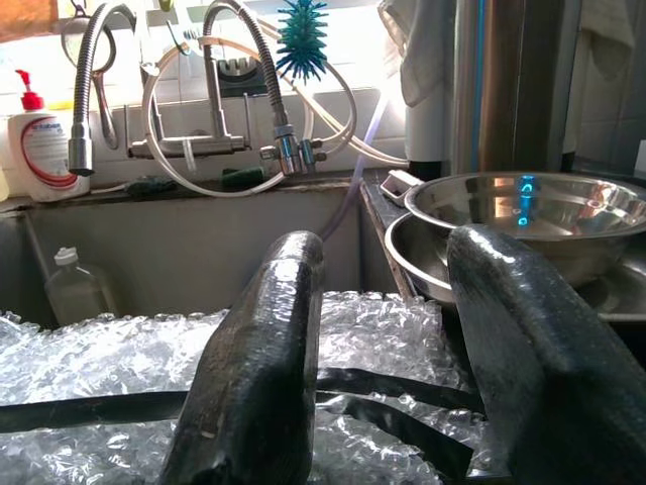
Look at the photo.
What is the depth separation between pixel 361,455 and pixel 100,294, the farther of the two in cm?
47.1 centimeters
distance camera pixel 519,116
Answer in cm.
36.8 centimeters
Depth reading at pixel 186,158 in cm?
55.6 centimeters
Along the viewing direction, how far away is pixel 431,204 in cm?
27.1 centimeters
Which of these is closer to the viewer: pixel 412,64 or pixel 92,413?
Pixel 92,413
